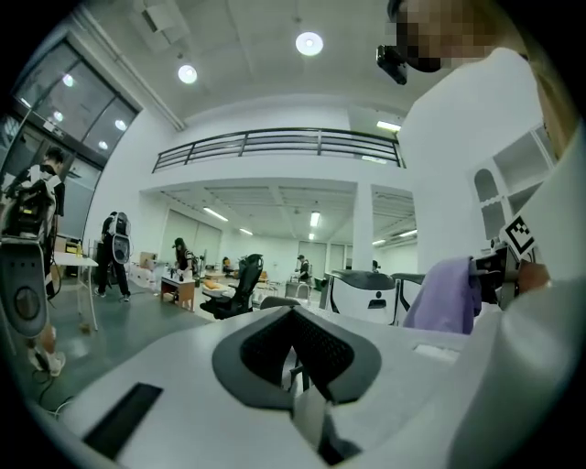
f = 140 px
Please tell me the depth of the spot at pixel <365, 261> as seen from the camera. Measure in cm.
184.5cm.
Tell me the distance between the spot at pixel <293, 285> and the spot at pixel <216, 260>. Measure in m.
4.996m.
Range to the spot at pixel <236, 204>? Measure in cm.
417.3cm.
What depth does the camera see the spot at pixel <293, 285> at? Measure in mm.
4701mm.
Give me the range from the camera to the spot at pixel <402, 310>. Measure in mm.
1167mm.
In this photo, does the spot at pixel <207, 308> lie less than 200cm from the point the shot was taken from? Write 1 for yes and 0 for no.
1
